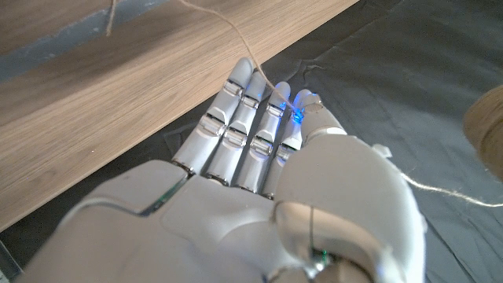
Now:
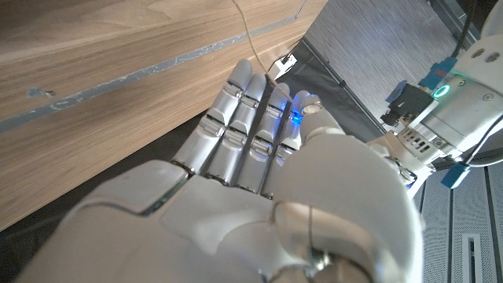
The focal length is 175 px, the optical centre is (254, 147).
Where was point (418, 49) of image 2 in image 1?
out of view
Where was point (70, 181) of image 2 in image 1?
[204, 91]
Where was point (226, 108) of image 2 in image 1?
moved
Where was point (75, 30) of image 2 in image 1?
out of view
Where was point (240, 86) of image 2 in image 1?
moved
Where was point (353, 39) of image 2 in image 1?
out of view
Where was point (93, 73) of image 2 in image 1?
out of view
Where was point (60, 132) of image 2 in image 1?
[219, 10]
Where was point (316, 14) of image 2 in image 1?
out of view
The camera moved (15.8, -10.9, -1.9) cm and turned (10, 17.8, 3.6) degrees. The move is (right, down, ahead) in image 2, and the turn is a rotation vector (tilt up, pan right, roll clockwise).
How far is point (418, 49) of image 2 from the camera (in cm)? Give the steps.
Match in image 1: out of view, so can't triangulate
Estimated depth ≈ 146.7 cm
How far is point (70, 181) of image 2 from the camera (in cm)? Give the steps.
Match in image 1: (204, 91)
Lens distortion: small
With the camera's turn undone = (204, 91) rotated by (-10, -17.8, -3.6) degrees = (138, 123)
Disparity in x = 138 - 70 = 68 px
Pixels from centre = 138 - 254 = -116 px
Depth = (focal length × move right - pixels from centre × move ahead) / disparity = (175 × 15.8 - (-116) × (-1.9)) / 68 = (2765 - 220.4) / 68 = 2544.6 / 68 = 37.4 cm
